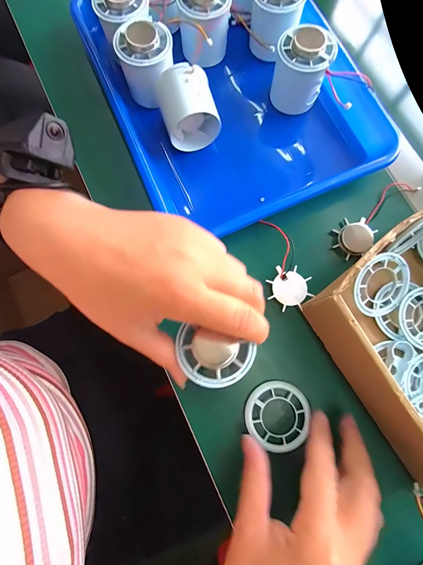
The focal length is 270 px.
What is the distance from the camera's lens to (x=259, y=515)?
0.179 m

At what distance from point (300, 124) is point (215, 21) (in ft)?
0.441

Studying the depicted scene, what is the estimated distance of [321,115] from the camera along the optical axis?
0.299 m

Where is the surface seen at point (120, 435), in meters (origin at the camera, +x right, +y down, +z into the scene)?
(-0.133, 0.224, 0.389)

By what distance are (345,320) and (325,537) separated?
0.129m

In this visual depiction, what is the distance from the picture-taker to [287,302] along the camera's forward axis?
0.818ft

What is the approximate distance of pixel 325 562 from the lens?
149 millimetres

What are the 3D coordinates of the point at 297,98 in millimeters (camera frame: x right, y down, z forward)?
(90, -193, 280)

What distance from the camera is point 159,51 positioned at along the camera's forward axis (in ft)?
0.819

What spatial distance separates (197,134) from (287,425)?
29.6 cm

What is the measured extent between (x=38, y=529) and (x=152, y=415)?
0.246m

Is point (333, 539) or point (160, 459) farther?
point (160, 459)

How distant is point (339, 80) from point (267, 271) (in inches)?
7.92

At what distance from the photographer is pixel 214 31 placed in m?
0.271

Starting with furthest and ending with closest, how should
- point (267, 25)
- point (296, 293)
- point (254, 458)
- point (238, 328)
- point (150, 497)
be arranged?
1. point (150, 497)
2. point (267, 25)
3. point (296, 293)
4. point (254, 458)
5. point (238, 328)

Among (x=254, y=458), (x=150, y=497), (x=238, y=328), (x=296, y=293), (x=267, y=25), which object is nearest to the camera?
(x=238, y=328)

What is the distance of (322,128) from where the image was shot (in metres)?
0.307

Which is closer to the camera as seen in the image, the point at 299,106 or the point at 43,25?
the point at 299,106

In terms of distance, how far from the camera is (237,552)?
0.173m

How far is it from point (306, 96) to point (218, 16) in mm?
115

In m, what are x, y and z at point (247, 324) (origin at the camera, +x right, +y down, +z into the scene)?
(0.021, 0.024, 0.155)

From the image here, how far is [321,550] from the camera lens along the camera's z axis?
153 millimetres

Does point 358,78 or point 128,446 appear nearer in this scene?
point 358,78
